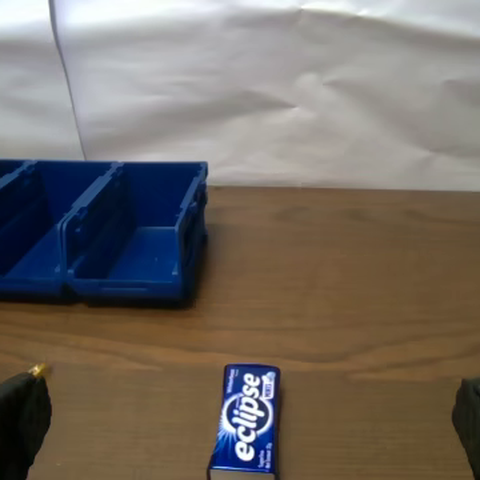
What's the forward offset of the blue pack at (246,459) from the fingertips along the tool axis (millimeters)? Approx. 76 mm.
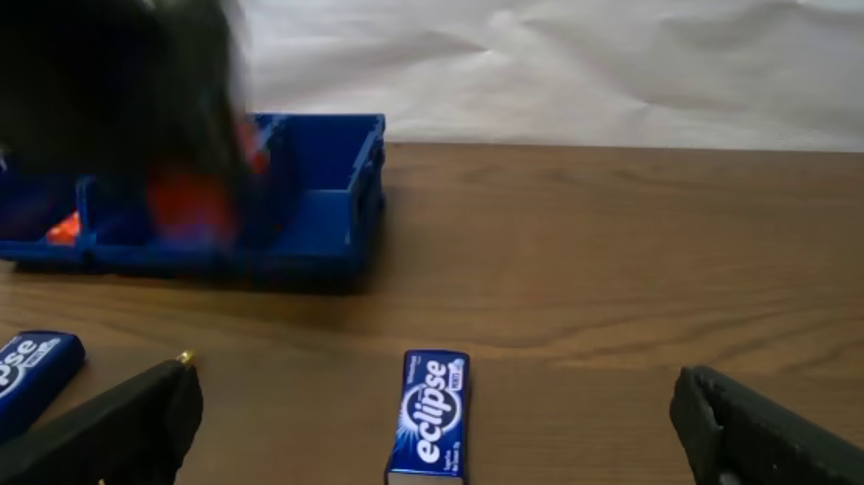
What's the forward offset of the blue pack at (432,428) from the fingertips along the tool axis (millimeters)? Approx. 93 mm.
